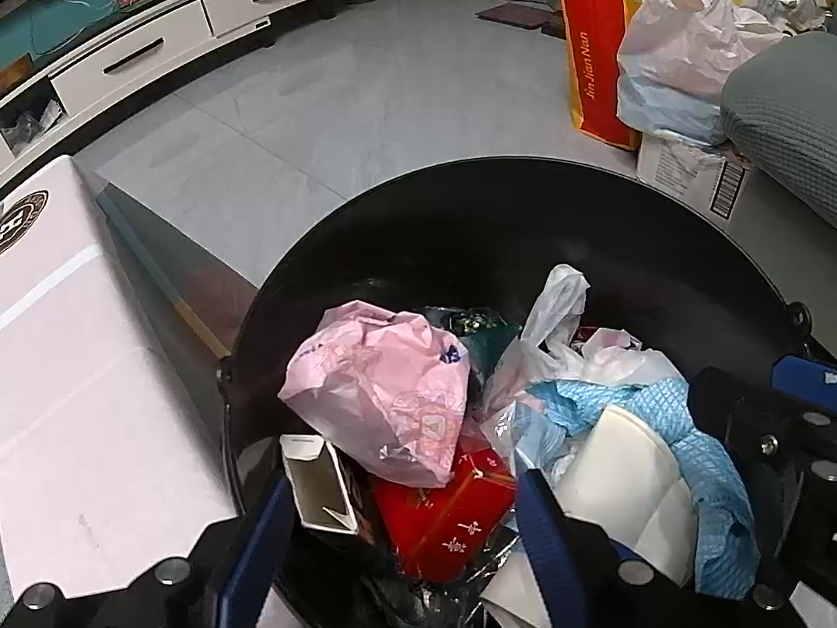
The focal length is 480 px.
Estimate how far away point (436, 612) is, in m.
0.175
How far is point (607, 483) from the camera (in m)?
0.151
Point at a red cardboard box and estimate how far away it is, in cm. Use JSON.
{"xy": [436, 528], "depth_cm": 17.0}
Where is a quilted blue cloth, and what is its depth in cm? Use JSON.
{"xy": [726, 564], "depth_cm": 12.1}
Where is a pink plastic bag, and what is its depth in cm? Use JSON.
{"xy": [380, 381], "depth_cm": 15.8}
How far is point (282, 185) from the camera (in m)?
0.964
